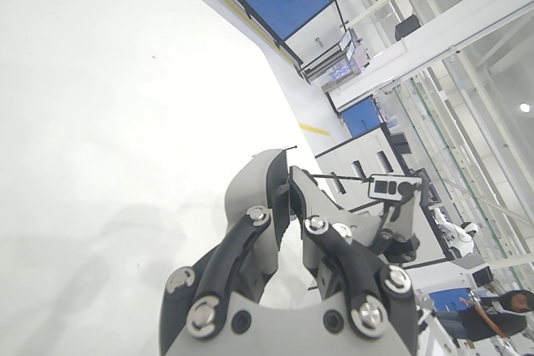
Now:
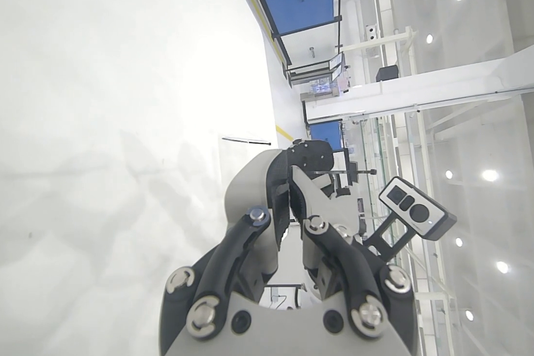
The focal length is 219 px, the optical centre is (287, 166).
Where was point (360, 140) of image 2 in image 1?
[401, 108]
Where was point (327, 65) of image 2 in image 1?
[338, 47]
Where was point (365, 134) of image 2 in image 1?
[404, 100]
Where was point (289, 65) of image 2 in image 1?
[301, 64]
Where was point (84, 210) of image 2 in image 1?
[165, 241]
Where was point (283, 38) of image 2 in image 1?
[287, 41]
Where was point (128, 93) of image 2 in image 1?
[169, 148]
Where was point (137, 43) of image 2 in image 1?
[164, 108]
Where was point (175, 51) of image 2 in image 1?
[192, 101]
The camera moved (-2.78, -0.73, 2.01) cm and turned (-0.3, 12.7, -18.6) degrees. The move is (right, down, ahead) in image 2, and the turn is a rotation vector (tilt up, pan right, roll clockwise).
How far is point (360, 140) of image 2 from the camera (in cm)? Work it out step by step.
Same point in image 1: (401, 108)
Lens distortion: small
Corrected for the turn = (401, 108) rotated by (0.3, -12.7, 18.6) degrees = (357, 141)
Parallax in x = 357 − 360 = -3 px, too small to triangulate
Depth ≈ 458.5 cm
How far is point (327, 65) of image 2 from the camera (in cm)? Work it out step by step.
Same point in image 1: (338, 47)
Lens distortion: small
Corrected for the turn = (338, 47) rotated by (0.3, -12.7, 18.6) degrees = (323, 65)
Parallax in x = 323 − 327 = -4 px, too small to triangulate
Depth ≈ 363.4 cm
